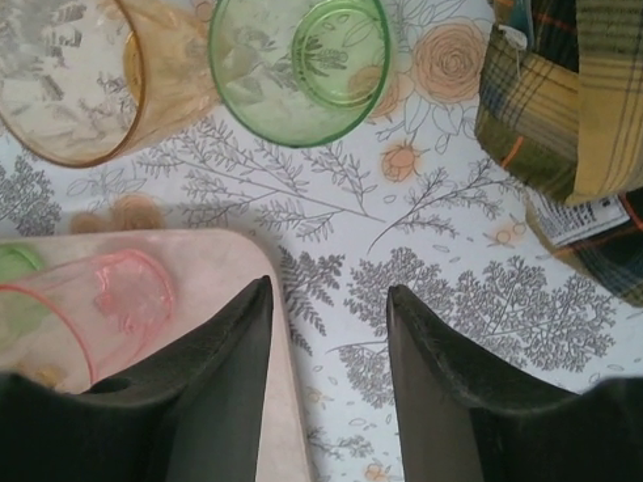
The straight-line distance between the flat pale pink tray at (283, 480) and the surface at (536, 155) is 28.0 centimeters.
Straight-line distance, the surface at (317, 26) to the surface at (214, 410): 23.0 centimeters.
From the viewpoint of this photo, the surface at (216, 381) is 8.1 centimeters away.
Behind the surface at (536, 155), at a greater camera distance, sits the flat pale pink tray at (283, 480), by 16.4 centimeters.
In camera coordinates, the surface at (356, 161) has a depth of 28.0 centimeters.
The distance of the surface at (356, 161) from the surface at (71, 22) is about 16.8 centimeters.
The actual distance between the surface at (203, 216) and the surface at (216, 381) is close to 24.6 centimeters.
